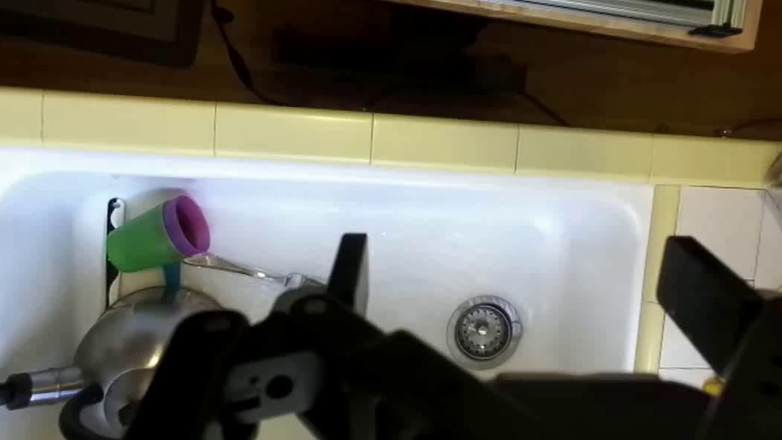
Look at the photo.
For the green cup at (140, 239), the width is 70 mm.
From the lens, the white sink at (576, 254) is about 766 mm away.
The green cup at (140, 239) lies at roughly 657 mm from the camera.
